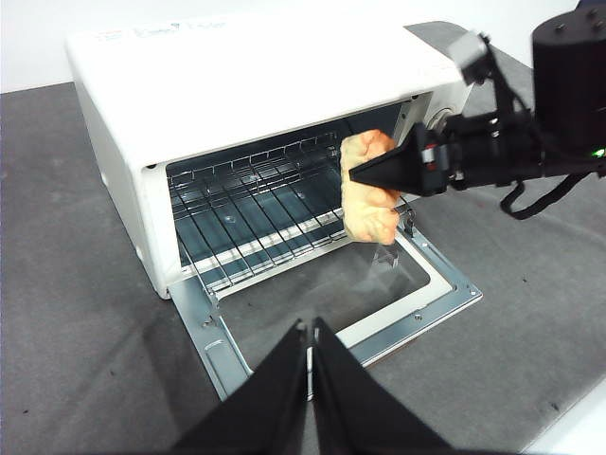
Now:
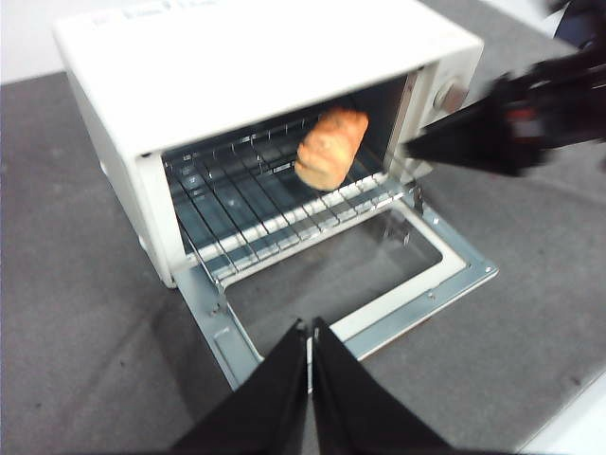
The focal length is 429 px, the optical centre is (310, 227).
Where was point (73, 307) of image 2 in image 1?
[66, 315]
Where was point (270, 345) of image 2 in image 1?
[261, 358]
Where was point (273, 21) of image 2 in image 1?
[277, 48]
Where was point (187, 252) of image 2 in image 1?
[183, 264]
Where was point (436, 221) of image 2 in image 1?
[425, 244]
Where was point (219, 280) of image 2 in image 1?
[213, 291]
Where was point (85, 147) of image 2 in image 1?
[86, 158]
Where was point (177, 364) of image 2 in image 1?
[167, 375]
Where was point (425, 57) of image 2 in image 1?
[417, 86]
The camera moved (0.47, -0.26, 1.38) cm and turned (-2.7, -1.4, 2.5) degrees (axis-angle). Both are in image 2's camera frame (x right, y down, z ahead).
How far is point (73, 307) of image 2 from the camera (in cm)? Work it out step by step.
Same point in image 1: (66, 315)
Lens distortion: small
With the camera's turn undone = (66, 315) rotated by (2.7, 1.4, -2.5) degrees = (85, 303)
Shift in x = 85 - 73 = 12 px
Pixels from centre = 85 - 310 = -225 px
Depth = (focal length * move right - pixels from centre * move ahead) / shift = (429 * 0.47 - (-225) * 1.38) / 12 = (201.63 - (-310.5)) / 12 = 512.13 / 12 = 42.7 cm
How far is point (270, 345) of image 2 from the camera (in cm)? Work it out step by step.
Same point in image 1: (261, 358)
Lens distortion: small
With the camera's turn undone = (261, 358) rotated by (2.7, 1.4, -2.5) degrees = (277, 338)
Shift in x = 277 - 270 = 7 px, too small to triangulate
Estimated depth ≈ 41.9 cm
